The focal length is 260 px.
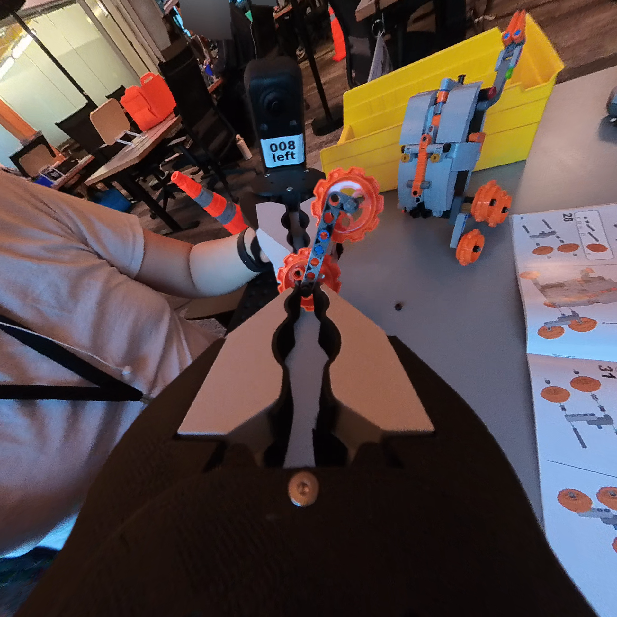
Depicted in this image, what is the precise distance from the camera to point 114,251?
0.371 metres

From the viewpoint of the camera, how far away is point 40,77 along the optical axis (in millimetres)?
3776

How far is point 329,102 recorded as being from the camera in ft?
9.750

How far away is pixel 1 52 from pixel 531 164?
638.3 centimetres

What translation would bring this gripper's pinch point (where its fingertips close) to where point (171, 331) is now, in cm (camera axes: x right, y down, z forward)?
(-21.0, 4.9, 24.5)

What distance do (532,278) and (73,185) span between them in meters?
4.255

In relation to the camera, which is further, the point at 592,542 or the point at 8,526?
the point at 8,526

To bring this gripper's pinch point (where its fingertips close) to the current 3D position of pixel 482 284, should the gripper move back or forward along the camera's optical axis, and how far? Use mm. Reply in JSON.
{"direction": "forward", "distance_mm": 126}

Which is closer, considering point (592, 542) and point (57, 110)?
point (592, 542)

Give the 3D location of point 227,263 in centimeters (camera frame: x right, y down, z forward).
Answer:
(-12.6, -7.1, 40.3)

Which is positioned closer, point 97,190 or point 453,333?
point 453,333

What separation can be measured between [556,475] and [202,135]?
2652mm

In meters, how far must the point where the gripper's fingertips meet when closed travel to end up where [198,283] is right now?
0.354

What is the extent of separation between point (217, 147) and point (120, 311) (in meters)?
2.343

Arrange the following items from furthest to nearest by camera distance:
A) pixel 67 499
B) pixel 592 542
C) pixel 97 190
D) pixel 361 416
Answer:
pixel 97 190
pixel 67 499
pixel 592 542
pixel 361 416

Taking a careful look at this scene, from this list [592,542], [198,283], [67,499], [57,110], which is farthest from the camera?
[57,110]

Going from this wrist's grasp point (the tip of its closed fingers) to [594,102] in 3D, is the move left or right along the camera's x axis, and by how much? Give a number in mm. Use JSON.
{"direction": "right", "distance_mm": 402}

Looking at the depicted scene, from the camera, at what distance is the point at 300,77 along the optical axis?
0.196m

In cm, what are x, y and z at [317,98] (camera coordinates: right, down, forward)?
(11.4, -261.9, 323.3)

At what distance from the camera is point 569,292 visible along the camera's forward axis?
0.753 ft

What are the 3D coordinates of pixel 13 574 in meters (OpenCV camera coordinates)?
(-0.542, 0.488, 0.475)

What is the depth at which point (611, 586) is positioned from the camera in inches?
5.74

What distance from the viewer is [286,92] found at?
0.201 metres

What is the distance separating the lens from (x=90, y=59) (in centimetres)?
435.0

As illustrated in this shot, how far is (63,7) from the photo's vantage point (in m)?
4.085

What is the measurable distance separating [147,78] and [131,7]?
181.41 inches

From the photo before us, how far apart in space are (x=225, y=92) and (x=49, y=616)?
3.803 m
